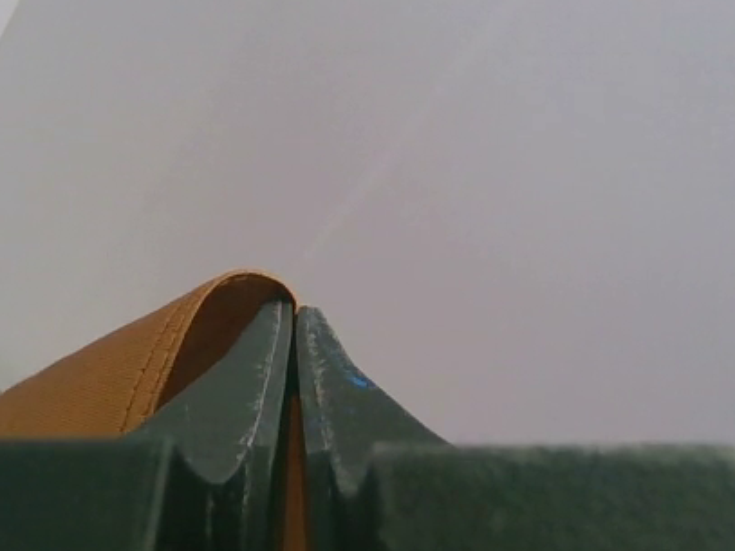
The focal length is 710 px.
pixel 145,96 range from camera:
678 mm.
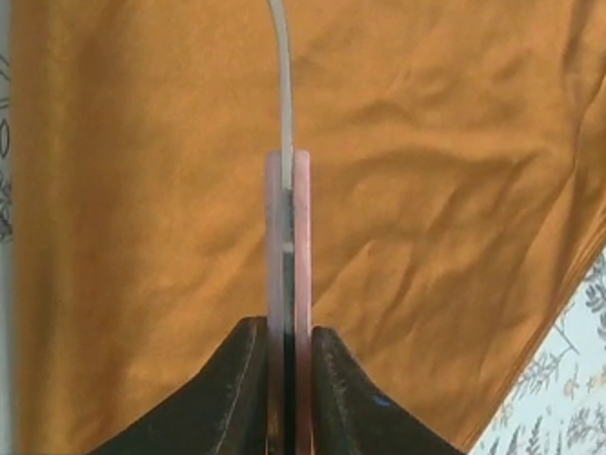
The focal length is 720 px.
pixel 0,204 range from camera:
167 mm.
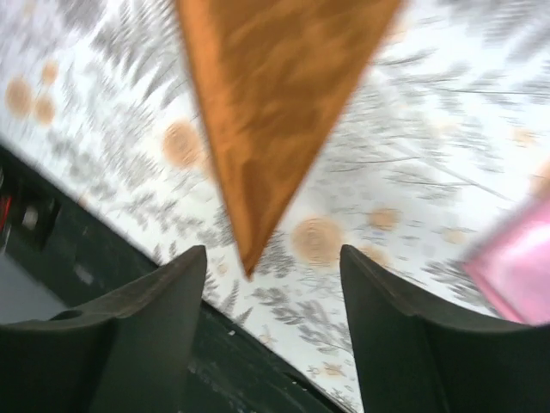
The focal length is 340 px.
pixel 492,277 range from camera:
212 mm.
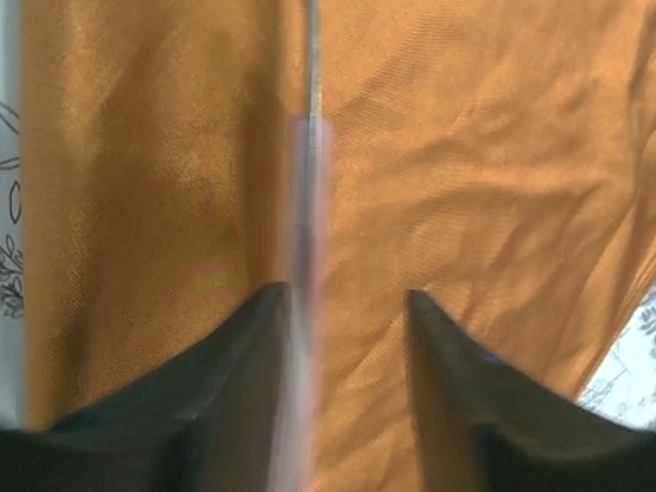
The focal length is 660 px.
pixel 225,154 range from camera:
157 mm.
